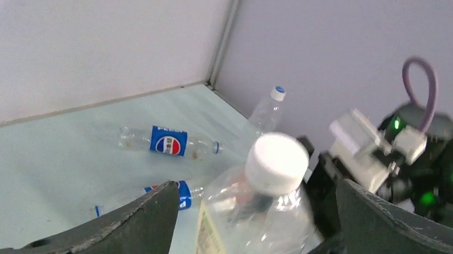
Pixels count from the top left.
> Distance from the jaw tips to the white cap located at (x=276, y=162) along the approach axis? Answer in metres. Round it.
~0.03 metres
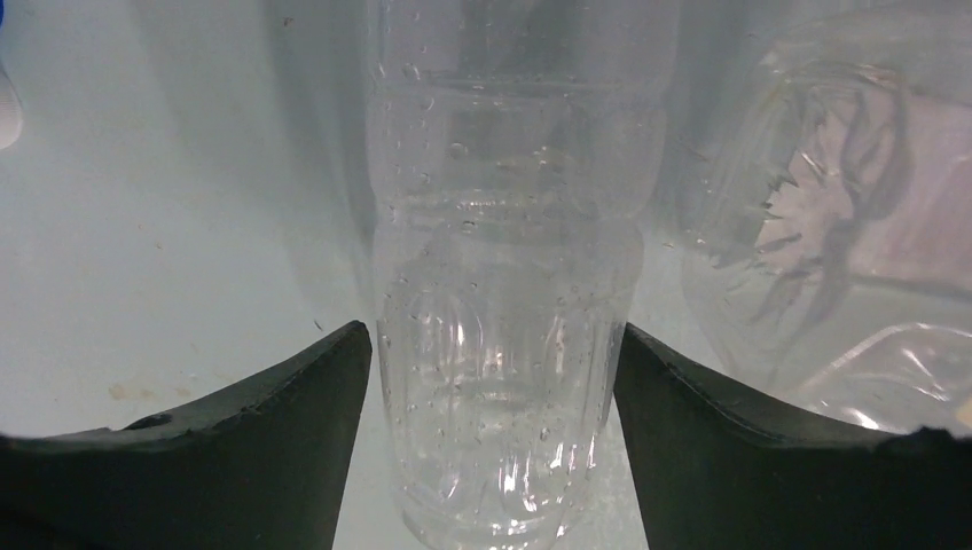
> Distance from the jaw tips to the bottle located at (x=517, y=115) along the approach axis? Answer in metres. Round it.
~0.04 metres
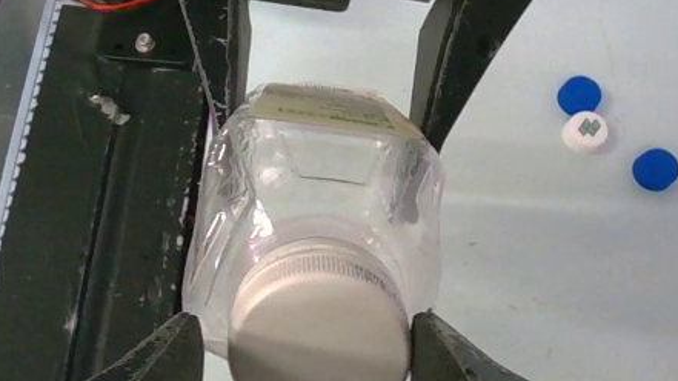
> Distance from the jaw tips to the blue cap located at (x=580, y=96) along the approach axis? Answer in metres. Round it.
~0.32 metres
